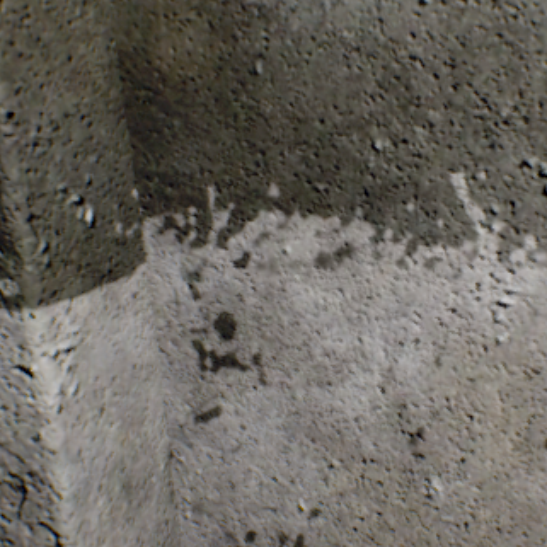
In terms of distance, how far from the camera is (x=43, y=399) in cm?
65

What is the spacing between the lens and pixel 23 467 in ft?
2.23

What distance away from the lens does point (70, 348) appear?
68 centimetres

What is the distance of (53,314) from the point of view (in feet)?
2.15

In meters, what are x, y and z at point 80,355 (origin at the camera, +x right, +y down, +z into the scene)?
(-0.22, 0.10, 0.70)

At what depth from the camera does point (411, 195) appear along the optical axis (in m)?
0.69

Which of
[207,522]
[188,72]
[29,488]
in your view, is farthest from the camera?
[207,522]

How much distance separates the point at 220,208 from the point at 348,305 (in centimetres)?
22

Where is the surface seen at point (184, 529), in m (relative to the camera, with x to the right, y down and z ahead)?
(-0.13, 0.40, 0.90)

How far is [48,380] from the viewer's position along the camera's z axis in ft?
2.12

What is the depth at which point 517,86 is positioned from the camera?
2.03 ft

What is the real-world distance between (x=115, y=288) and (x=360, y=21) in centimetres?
46

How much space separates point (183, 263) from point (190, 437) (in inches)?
10.5

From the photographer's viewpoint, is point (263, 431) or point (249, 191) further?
point (263, 431)

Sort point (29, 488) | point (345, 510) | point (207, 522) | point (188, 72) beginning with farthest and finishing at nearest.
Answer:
point (207, 522)
point (345, 510)
point (188, 72)
point (29, 488)

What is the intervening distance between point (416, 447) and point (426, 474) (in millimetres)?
44

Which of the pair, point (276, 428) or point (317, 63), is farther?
point (276, 428)

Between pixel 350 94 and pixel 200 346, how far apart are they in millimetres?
416

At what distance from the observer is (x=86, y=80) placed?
71cm

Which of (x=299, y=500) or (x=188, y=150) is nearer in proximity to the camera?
(x=188, y=150)

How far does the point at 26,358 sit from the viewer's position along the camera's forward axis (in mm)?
648

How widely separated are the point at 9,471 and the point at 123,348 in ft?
0.60

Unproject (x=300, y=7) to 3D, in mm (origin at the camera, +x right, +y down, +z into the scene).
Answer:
(38, -332, 683)
